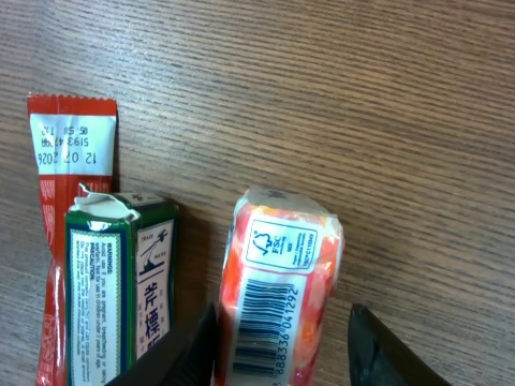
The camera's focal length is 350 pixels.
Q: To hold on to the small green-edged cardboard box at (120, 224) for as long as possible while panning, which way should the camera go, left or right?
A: Left.
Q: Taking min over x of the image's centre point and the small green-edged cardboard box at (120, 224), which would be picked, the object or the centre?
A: The object.
